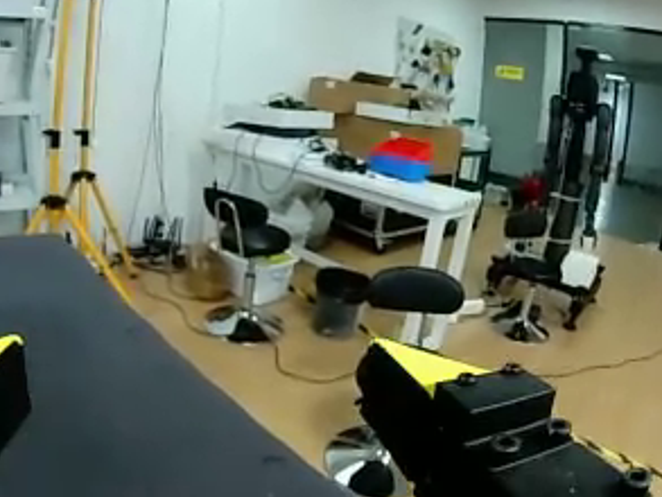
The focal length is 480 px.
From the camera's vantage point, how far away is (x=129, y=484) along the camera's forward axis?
1.117 feet

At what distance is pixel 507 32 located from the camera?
5.18 meters

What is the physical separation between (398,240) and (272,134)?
1.71m

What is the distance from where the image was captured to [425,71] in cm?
450.6

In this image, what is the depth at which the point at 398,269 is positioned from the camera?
1.44 meters

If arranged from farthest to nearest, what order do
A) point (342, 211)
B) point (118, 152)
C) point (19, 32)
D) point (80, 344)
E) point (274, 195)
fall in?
point (342, 211), point (274, 195), point (118, 152), point (19, 32), point (80, 344)

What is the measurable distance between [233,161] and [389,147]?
1.13m

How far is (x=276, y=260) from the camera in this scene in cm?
235.4

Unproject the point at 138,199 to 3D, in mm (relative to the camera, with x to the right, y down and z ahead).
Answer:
(-1128, -279, 2639)

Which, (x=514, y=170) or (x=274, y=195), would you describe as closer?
(x=274, y=195)

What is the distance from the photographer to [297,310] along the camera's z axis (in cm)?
243.0

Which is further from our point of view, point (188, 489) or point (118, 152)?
point (118, 152)

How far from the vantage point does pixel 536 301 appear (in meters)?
2.92

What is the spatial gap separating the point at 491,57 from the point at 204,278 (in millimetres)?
4764

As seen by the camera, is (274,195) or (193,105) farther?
(274,195)

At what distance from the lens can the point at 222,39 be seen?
271.1 cm

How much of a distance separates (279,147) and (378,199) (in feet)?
2.16

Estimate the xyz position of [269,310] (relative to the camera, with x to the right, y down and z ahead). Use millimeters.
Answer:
(-298, 312, 2374)

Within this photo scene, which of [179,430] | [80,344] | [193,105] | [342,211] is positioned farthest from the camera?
[342,211]

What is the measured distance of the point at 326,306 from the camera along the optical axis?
7.132ft

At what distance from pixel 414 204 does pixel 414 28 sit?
10.178 feet

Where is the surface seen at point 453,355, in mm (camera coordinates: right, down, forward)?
(599, 512, 2198)

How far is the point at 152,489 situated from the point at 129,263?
2.25 m
